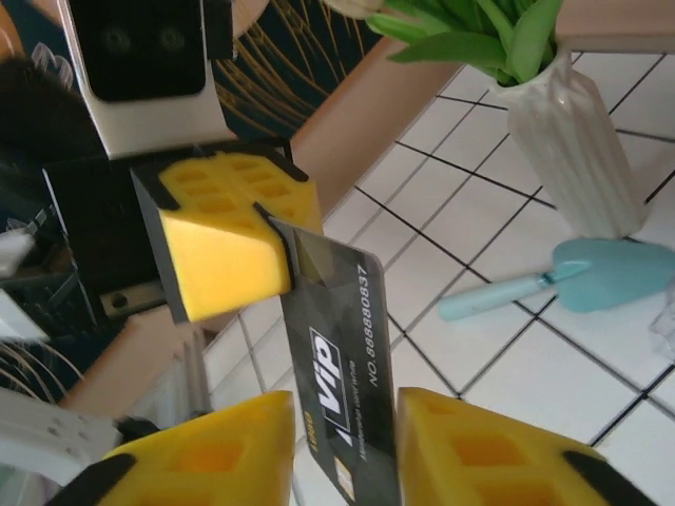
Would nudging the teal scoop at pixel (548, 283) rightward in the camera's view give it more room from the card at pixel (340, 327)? yes
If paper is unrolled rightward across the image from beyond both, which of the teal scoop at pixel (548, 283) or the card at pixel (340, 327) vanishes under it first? the card
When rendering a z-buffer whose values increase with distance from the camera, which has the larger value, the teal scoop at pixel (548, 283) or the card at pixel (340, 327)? the teal scoop
